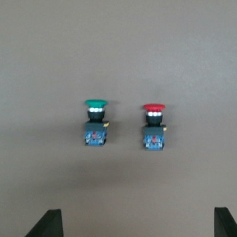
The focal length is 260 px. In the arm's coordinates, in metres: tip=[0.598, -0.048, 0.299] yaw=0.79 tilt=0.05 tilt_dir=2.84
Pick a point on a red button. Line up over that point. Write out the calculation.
Red button: pixel (154, 128)
Spot straight below the gripper: (151, 142)
Offset right in the image: about 0.005 m
Offset up in the image: about 0.023 m
Image right, in the arm's axes = (cos(yaw), sin(yaw)) = (cos(0.79), sin(0.79)) = (0.704, 0.710)
Image up, in the arm's axes = (-sin(yaw), cos(yaw)) = (-0.710, 0.704)
Move = offset right * image right + offset up * image up = 0.005 * (0.704, 0.710) + 0.023 * (-0.710, 0.704) = (-0.013, 0.020) m
Target = tip + move = (0.598, -0.048) + (-0.013, 0.020) = (0.585, -0.028) m
Length of the move = sqrt((-0.013)^2 + 0.020^2) = 0.024 m
Already lined up (within 0.02 m)? 0.024 >= 0.02, so no
